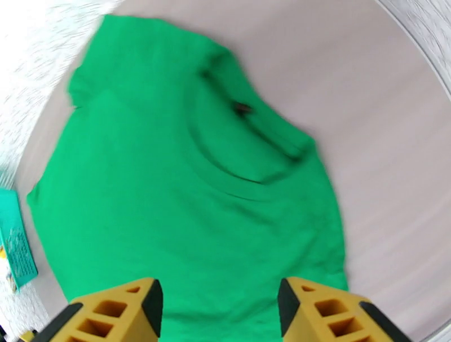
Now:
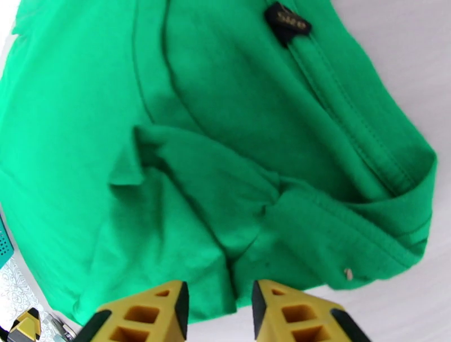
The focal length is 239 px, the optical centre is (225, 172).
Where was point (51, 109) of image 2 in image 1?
[100, 135]
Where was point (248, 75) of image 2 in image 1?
[185, 104]
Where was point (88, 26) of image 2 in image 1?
[123, 92]
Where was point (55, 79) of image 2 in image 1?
[104, 119]
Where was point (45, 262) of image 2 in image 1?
[74, 257]
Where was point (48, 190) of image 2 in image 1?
[91, 185]
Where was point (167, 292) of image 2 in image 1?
on the gripper
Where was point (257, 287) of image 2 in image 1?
on the gripper
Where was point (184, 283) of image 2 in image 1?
on the gripper
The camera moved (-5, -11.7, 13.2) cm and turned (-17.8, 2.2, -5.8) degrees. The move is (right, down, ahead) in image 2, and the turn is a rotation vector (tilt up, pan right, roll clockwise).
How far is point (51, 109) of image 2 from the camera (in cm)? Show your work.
In image 1: (100, 135)
Lens distortion: too large to triangulate
Estimated depth ≈ 13.9 cm
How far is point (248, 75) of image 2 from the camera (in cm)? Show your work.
In image 1: (185, 104)
Lens distortion: too large to triangulate
Estimated depth ≈ 8.5 cm
